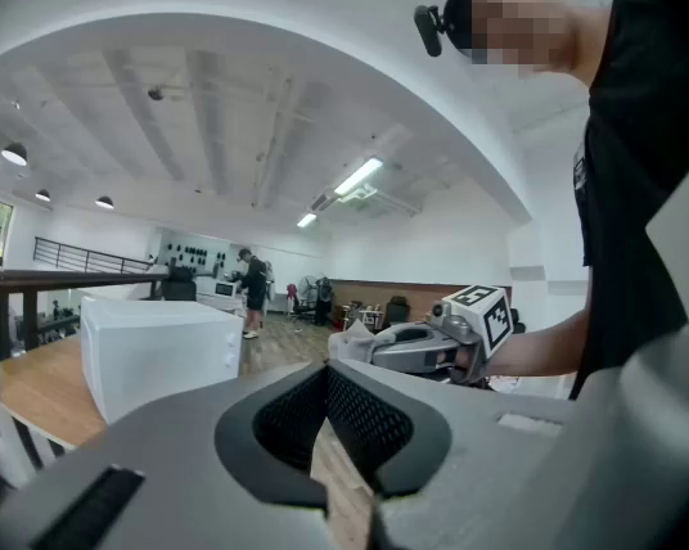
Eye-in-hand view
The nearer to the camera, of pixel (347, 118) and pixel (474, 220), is pixel (347, 118).
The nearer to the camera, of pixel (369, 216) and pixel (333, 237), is pixel (369, 216).
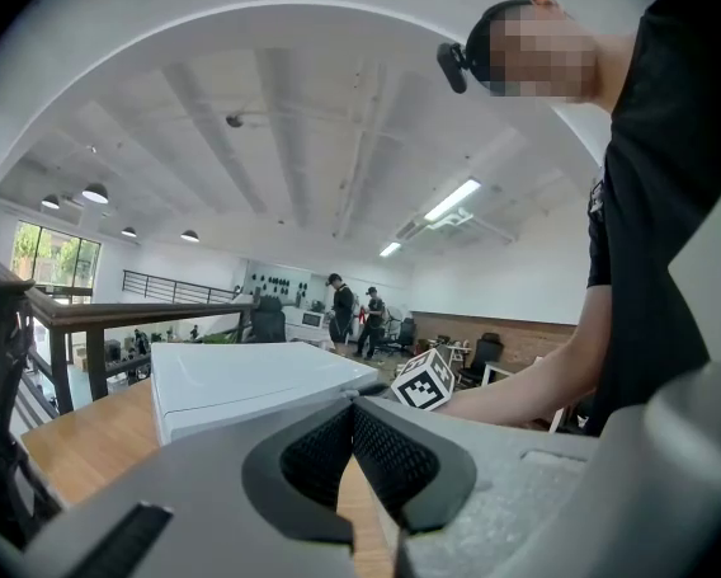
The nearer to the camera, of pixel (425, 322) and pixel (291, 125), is pixel (291, 125).
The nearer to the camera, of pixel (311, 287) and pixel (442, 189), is pixel (442, 189).
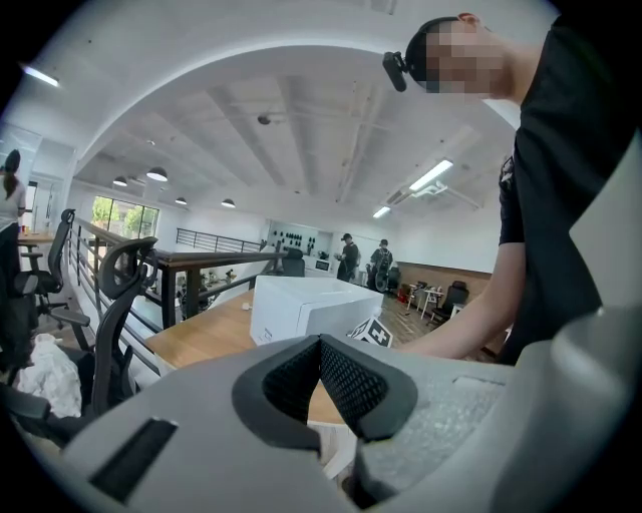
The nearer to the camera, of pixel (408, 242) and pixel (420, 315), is pixel (420, 315).
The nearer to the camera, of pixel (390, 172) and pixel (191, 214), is pixel (390, 172).
